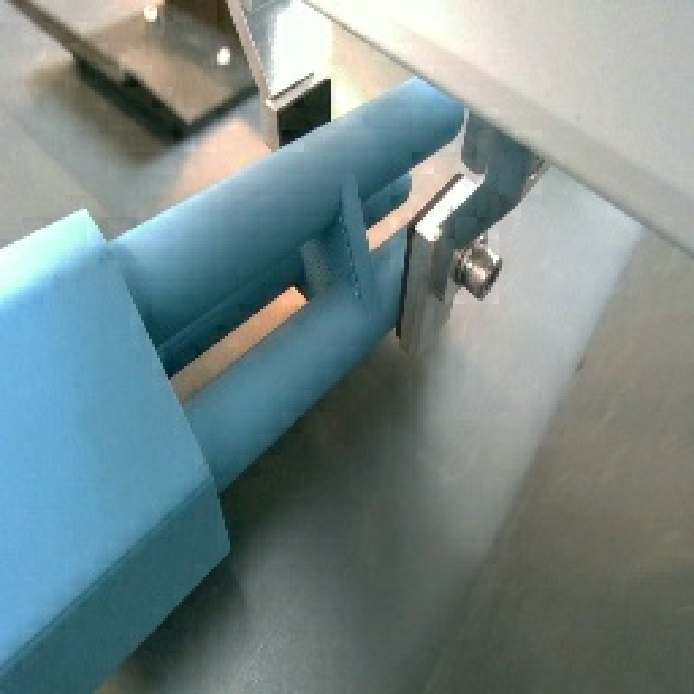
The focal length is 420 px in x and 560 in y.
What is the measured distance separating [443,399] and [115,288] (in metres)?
0.105

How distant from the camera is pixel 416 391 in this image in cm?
15.0

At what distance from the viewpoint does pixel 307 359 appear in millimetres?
121

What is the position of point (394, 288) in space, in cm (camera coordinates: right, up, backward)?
(1.8, 1.4, -14.0)

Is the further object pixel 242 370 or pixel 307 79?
pixel 307 79

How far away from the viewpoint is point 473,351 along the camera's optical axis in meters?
0.159

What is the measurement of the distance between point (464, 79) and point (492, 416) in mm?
97

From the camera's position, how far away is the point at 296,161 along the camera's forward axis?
0.379 ft

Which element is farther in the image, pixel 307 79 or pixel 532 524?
pixel 307 79

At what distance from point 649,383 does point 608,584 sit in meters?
0.054

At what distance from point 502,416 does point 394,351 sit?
0.136 feet

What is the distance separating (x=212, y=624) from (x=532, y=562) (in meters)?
0.083

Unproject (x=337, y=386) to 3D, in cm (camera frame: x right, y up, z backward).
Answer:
(-0.1, -1.0, -15.0)

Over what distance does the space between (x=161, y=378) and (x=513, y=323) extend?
5.21 inches

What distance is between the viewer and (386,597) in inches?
4.57

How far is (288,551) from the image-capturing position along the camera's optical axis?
122 millimetres

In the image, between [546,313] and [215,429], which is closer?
[215,429]

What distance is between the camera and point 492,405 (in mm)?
147

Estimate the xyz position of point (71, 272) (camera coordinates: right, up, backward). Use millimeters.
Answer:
(-54, 11, -84)

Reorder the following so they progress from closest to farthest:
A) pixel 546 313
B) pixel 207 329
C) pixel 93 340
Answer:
pixel 93 340, pixel 207 329, pixel 546 313

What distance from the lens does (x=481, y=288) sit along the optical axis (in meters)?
0.123

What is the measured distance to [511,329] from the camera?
0.540 feet

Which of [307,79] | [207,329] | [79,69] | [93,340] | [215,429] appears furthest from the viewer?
[79,69]
